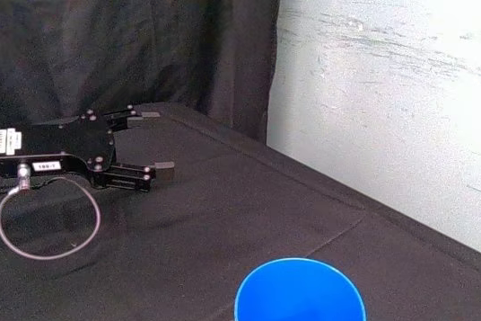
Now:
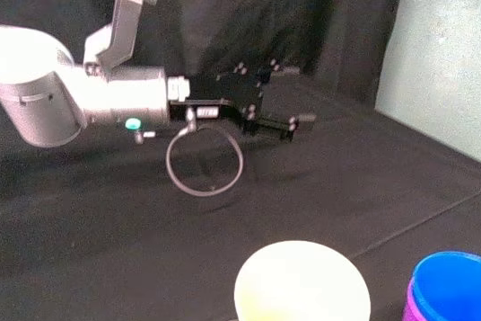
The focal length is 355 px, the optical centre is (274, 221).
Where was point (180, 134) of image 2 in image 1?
[11, 193]
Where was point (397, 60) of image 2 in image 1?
[288, 93]
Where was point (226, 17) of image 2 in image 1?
[102, 54]
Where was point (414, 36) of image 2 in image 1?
[299, 71]
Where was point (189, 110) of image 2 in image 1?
[22, 164]
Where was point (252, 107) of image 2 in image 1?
[99, 157]
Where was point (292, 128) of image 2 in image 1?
[147, 177]
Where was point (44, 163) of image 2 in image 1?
out of view
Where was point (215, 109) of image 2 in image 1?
[56, 161]
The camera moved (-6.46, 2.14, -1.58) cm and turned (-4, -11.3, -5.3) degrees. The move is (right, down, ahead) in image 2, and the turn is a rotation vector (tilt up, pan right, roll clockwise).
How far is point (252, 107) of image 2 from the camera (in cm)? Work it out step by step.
In image 1: (99, 157)
Lens distortion: small
Corrected for the turn = (99, 157) rotated by (4, 11.3, 5.3) degrees = (184, 125)
Disparity in x = 184 - 252 = -68 px
Pixels from centre = 184 - 274 = -90 px
Depth = (focal length * move right - pixels from centre * move ahead) / disparity = (355 * (-6.46) - (-90) * (-1.58)) / (-68) = (-2293.3 - 142.2) / (-68) = -2435.5 / (-68) = 35.8 cm
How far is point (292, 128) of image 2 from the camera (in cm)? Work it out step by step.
In image 1: (147, 177)
Lens distortion: small
Corrected for the turn = (147, 177) rotated by (4, 11.3, 5.3) degrees = (226, 146)
Disparity in x = 226 - 292 = -66 px
Pixels from centre = 226 - 274 = -48 px
Depth = (focal length * move right - pixels from centre * move ahead) / disparity = (355 * (-6.46) - (-48) * (-1.58)) / (-66) = (-2293.3 - 75.84) / (-66) = -2369.14 / (-66) = 35.9 cm
